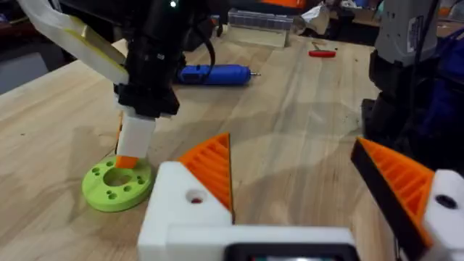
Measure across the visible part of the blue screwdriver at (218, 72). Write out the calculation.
Actual size ~ 4.3 cm
Endpoints: (218, 64), (218, 84)
Size in the image = 84 - 64 = 20 px
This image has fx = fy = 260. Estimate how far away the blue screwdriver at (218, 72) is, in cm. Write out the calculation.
Distance from the camera = focal length * actual size / size in the image = 260 * 4.3 / 20 = 55.9 cm
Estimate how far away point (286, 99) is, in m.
0.57
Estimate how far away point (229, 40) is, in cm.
85.4
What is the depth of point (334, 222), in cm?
33.3
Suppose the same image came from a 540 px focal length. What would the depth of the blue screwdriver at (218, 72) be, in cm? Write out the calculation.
Distance from the camera = focal length * actual size / size in the image = 540 * 4.3 / 20 = 116.1 cm
